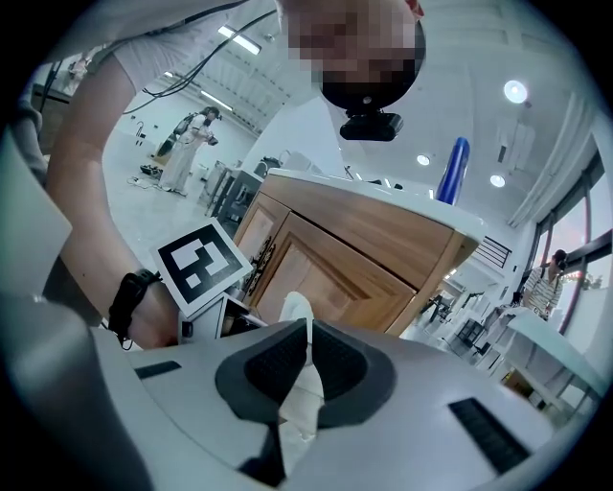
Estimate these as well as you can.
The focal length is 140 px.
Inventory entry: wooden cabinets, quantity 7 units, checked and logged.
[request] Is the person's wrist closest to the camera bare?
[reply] No, there is a black band around that wrist.
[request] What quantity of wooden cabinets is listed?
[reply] The entry lists 7 units of wooden cabinets.
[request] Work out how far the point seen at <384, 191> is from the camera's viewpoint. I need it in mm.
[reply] 184
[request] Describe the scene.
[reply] A fisheye view shows a bright, white indoor space with a wooden cabinet in the middle and a blue object standing on top of it. A person leans in close from above, near a black-and-white square marker. Other people are visible in the background, and there are large windows on the right.
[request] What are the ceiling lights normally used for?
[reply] Lighting the room.
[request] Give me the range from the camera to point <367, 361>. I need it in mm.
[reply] 52
